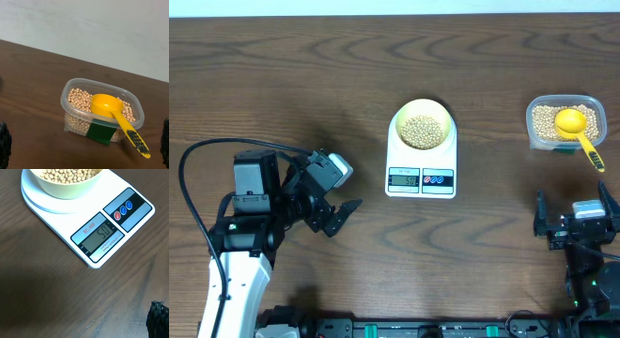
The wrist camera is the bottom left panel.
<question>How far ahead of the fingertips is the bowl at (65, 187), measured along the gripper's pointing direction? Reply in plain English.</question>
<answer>Ignoring sideways offset, the bowl at (65, 187) is ahead of the fingertips along the tool axis by 0.160 metres.</answer>
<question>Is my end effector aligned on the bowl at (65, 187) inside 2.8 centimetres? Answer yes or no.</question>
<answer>no</answer>
